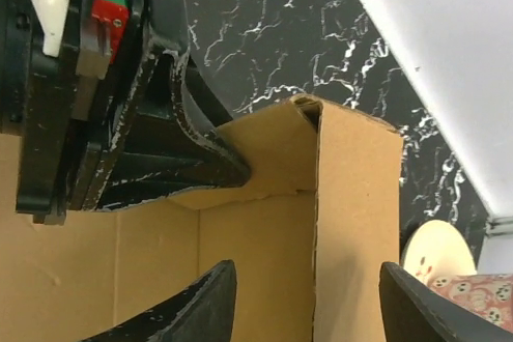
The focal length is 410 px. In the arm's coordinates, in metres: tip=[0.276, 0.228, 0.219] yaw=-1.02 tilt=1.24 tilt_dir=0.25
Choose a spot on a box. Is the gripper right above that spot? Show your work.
Box: pixel (330, 218)
Spot straight below the gripper: (307, 278)
Error right in the picture: about 0.004 m
Error up in the picture: about 0.022 m
Picture right, in the arm's axes = (cos(yaw), sin(yaw)) = (cos(-1.02), sin(-1.02)) = (0.523, -0.852)
Picture up, in the arm's axes = (-sin(yaw), cos(yaw)) = (0.852, 0.523)
Move = error right * picture right + error up * picture up = 0.004 * (0.523, -0.852) + 0.022 * (0.852, 0.523) = (0.021, 0.008) m
New position = tip + move = (0.276, 0.228) + (0.021, 0.008) = (0.297, 0.236) m
Distance to move = sqrt(0.021^2 + 0.008^2) = 0.022 m
Lined up (within 0.02 m)? 0.022 >= 0.02, so no
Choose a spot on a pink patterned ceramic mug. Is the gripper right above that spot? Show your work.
Pink patterned ceramic mug: pixel (505, 298)
Spot straight below the gripper: (307, 278)
Error right in the picture: about 0.381 m
Error up in the picture: about 0.016 m, after correcting for the viewing angle (in raw pixels, the point is below the landing spot)
Picture right, in the arm's axes = (cos(yaw), sin(yaw)) = (cos(-1.02), sin(-1.02)) = (0.523, -0.852)
Picture up, in the arm's axes = (-sin(yaw), cos(yaw)) = (0.852, 0.523)
Move = error right * picture right + error up * picture up = 0.381 * (0.523, -0.852) + 0.016 * (0.852, 0.523) = (0.213, -0.316) m
New position = tip + move = (0.276, 0.228) + (0.213, -0.316) = (0.489, -0.088) m
Distance to move = sqrt(0.213^2 + (-0.316)^2) = 0.381 m
Lined up (within 0.02 m)? 0.381 >= 0.02, so no
